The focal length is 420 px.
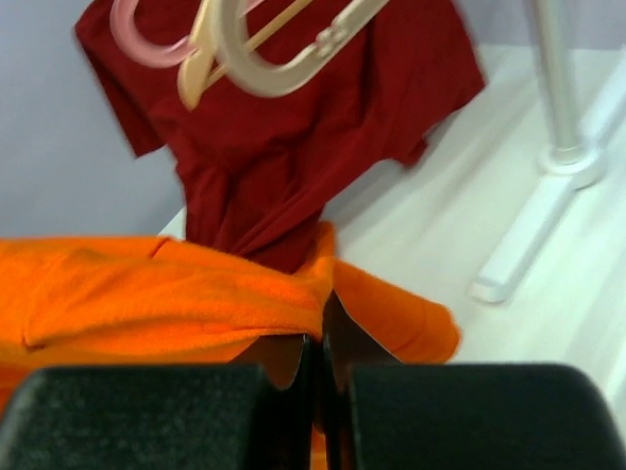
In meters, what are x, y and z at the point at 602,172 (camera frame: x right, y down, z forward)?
(0.298, -0.064, 0.419)

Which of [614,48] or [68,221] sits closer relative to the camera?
[614,48]

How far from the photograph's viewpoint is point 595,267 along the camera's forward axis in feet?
1.24

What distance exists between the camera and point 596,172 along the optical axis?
0.41m

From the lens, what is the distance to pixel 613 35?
1.626ft

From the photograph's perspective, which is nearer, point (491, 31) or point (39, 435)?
point (39, 435)

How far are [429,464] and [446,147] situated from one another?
22.46 inches

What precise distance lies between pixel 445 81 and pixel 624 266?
0.30m

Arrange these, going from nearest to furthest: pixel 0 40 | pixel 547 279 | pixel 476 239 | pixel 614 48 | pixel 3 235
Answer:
pixel 547 279
pixel 476 239
pixel 614 48
pixel 0 40
pixel 3 235

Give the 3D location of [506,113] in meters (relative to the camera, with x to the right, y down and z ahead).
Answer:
(0.254, -0.160, 0.538)

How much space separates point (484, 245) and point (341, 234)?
18.6cm

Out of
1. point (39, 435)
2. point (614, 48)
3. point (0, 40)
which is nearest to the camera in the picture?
point (39, 435)

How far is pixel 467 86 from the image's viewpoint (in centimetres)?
56.6

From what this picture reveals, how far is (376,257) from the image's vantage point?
0.51 metres

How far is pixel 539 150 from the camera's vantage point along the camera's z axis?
479mm

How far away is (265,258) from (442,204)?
0.773 feet

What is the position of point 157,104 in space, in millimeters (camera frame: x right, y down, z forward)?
(-204, -171, 550)

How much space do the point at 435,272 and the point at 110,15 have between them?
48.0 cm

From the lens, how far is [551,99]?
1.234 feet

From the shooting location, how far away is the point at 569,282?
0.38 meters

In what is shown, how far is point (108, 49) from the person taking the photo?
0.52m

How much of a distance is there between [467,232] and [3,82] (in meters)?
0.68
